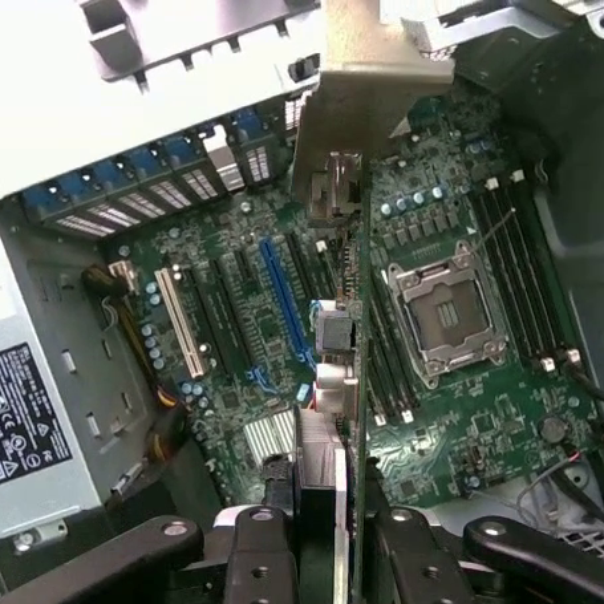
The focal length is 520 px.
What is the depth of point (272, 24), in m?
0.41
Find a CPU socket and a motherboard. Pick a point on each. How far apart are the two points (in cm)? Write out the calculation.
CPU socket: pixel (449, 332), depth ≈ 40.3 cm
Motherboard: pixel (473, 404), depth ≈ 40.9 cm
Difference in the image plane ≈ 6.0 cm
Depth difference = 40.9 - 40.3 = 0.6 cm
Distance = sqrt(difference in the image plane^2 + depth difference^2) = sqrt(6.0^2 + 0.6^2) = 6.0 cm
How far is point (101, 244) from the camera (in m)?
0.40
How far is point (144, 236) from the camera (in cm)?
40.2
